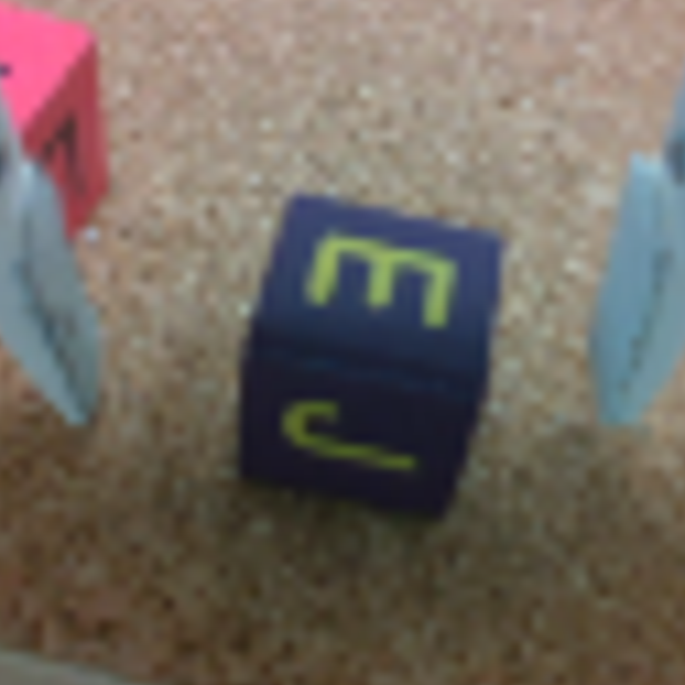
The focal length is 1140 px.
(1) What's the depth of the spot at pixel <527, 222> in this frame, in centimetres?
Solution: 22.9cm
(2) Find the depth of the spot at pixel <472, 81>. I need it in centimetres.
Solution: 25.9cm
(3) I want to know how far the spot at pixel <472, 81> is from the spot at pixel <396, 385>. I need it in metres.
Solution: 0.121m
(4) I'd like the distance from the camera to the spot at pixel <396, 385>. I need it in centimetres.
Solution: 16.0cm
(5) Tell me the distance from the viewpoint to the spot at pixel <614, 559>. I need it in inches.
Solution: 7.1in
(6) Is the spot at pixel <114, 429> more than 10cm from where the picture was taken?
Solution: yes
